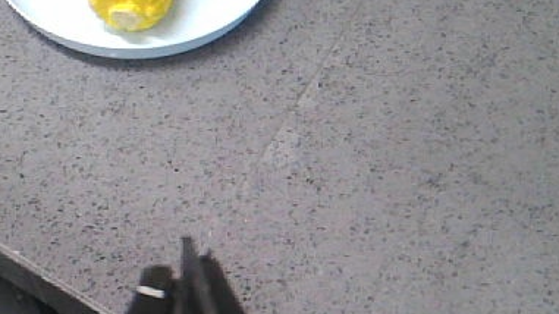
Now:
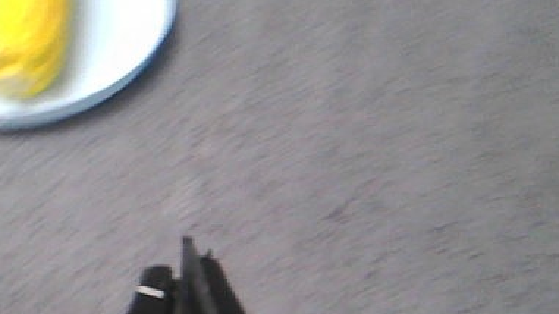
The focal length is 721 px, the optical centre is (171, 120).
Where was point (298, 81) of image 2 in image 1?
[405, 41]
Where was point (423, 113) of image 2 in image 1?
[530, 87]
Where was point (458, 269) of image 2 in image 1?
[551, 247]
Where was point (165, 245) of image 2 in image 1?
[262, 191]
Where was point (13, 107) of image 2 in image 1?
[125, 39]
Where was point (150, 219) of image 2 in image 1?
[250, 165]
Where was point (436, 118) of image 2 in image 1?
[544, 93]
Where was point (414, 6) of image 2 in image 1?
out of view
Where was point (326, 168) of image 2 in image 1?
[427, 133]
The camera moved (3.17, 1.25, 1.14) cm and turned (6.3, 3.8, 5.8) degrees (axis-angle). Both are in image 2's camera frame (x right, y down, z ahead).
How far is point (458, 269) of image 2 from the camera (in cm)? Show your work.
Match in image 1: (551, 247)
Lens distortion: small
Corrected for the turn = (551, 247) rotated by (-6.3, -3.8, -5.8) degrees = (514, 288)
Disparity in x = 514 − 458 = 56 px
Pixels from centre = 514 − 171 = 343 px
Depth = (focal length × move right − pixels from centre × move ahead) ÷ disparity = (721 × 3.17 − 343 × 1.14) ÷ 56 = (2285.57 − 391.02) ÷ 56 = 1894.55 ÷ 56 = 33.8 cm
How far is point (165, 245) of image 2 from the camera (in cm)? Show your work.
Match in image 1: (262, 191)
Lens distortion: small
Corrected for the turn = (262, 191) rotated by (-6.3, -3.8, -5.8) degrees = (226, 264)
Disparity in x = 226 − 165 = 61 px
Pixels from centre = 226 − 171 = 55 px
Depth = (focal length × move right − pixels from centre × move ahead) ÷ disparity = (721 × 3.17 − 55 × 1.14) ÷ 61 = (2285.57 − 62.7) ÷ 61 = 2222.87 ÷ 61 = 36.4 cm
